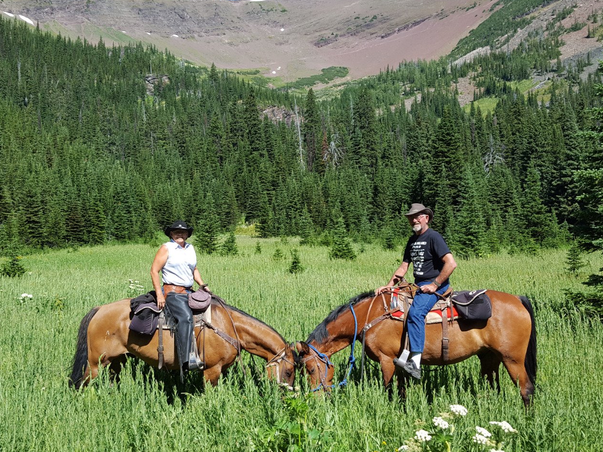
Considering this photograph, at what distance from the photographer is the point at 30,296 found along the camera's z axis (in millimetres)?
11869

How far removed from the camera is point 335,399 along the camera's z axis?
5.57m

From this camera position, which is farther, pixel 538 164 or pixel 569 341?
pixel 538 164

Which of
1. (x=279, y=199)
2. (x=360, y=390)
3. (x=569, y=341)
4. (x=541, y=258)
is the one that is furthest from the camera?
(x=279, y=199)

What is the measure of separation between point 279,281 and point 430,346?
1203 cm

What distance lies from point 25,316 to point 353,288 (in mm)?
9953

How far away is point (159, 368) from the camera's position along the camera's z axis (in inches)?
244

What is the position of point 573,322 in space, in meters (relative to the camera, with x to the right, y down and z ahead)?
(6.34, 2.26, 11.14)

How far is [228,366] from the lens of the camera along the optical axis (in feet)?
21.5

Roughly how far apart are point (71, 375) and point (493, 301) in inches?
240

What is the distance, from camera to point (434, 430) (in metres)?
3.99

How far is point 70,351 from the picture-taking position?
8.11 meters

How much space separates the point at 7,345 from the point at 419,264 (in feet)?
24.4

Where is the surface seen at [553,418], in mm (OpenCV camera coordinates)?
(2823, 2158, 5363)

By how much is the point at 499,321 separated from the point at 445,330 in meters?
0.76

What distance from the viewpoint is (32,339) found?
343 inches

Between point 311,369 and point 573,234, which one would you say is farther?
point 573,234

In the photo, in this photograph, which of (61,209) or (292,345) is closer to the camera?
(292,345)

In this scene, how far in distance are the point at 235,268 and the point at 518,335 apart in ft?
61.9

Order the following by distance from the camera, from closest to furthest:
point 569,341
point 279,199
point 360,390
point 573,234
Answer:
point 360,390, point 569,341, point 573,234, point 279,199

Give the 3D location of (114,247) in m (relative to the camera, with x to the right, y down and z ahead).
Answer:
(-17.19, 1.98, 41.49)

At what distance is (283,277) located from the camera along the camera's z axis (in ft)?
64.3

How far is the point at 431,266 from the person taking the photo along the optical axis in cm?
650
